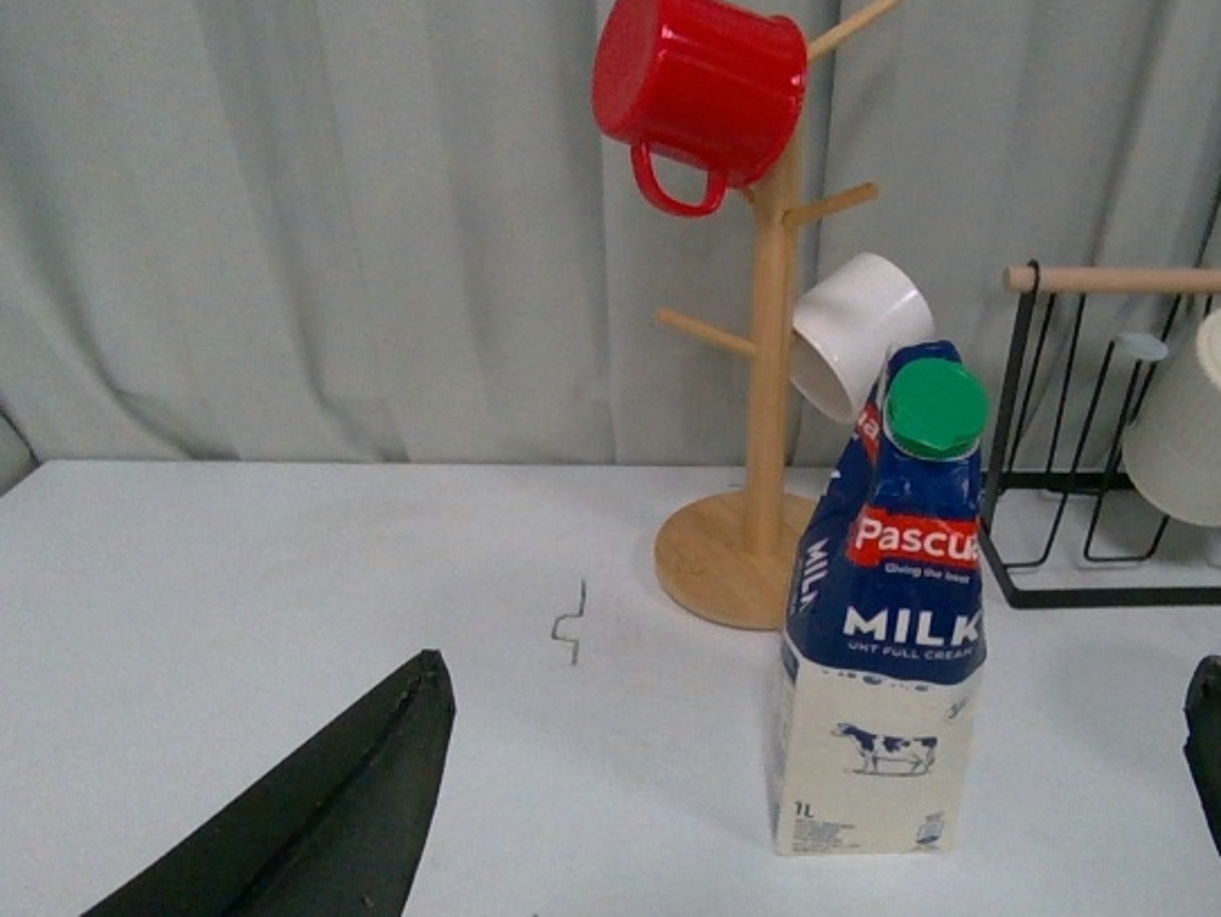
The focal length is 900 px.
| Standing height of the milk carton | 8.3 in |
